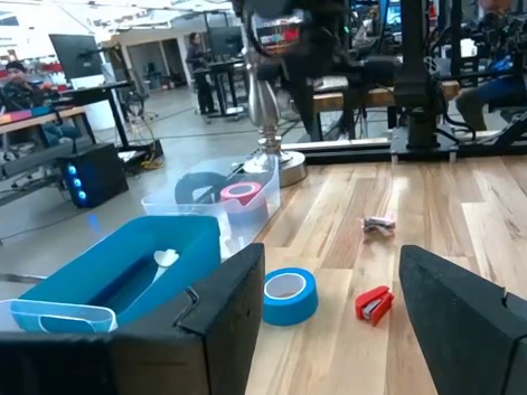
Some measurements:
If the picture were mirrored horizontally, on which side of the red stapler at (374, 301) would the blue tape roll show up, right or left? right
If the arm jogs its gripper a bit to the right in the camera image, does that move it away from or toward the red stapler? toward
